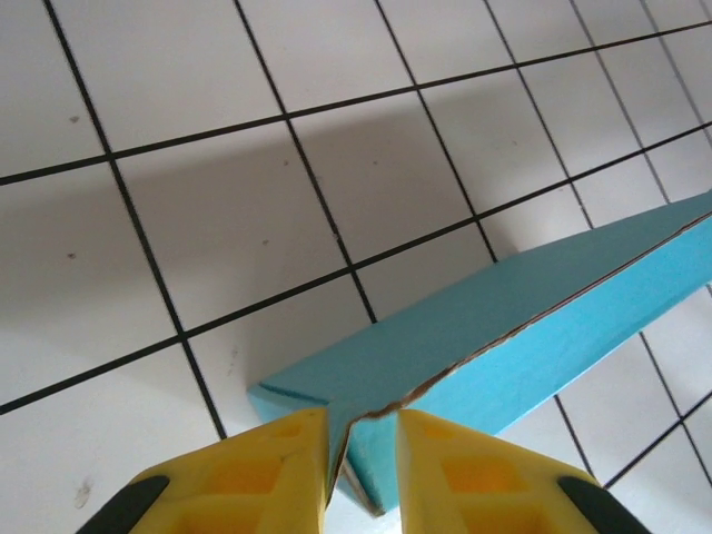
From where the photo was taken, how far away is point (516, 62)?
34.7 centimetres

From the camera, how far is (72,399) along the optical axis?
0.651 feet

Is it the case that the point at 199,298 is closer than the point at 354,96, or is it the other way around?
the point at 199,298

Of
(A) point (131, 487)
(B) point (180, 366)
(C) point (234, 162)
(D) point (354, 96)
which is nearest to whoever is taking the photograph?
(A) point (131, 487)

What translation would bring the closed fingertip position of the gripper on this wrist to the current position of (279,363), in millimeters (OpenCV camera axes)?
(-41, 16, 141)

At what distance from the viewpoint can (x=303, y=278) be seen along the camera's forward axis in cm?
24.8

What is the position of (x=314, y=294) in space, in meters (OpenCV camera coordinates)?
(-0.022, 0.014, 0.249)

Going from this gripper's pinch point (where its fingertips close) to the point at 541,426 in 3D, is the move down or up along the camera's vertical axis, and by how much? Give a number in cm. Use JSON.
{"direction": "down", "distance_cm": 6.8}

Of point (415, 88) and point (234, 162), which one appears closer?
point (234, 162)

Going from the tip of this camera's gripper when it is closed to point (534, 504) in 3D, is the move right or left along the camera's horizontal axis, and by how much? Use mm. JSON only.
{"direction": "right", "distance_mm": 22}

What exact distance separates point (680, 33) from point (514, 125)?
0.27 meters

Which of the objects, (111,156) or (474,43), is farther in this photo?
(474,43)

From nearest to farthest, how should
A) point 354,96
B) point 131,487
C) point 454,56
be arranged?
point 131,487
point 354,96
point 454,56

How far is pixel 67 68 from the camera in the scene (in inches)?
8.92

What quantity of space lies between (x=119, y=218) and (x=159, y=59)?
0.10m

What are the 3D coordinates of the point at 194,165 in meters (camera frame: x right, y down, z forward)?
(-0.087, -0.057, 0.240)

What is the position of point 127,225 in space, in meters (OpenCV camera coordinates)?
(-0.115, -0.022, 0.222)

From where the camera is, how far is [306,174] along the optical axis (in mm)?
262

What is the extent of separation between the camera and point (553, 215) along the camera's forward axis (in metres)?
0.33

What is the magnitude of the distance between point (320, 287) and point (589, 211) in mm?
228

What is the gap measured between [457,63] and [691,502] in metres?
0.36

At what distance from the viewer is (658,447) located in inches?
12.42

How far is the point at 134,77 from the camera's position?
23.8 centimetres

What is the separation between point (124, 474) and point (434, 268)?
7.87 inches

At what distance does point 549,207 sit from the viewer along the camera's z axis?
0.33 meters

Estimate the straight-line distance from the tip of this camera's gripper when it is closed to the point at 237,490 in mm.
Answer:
32
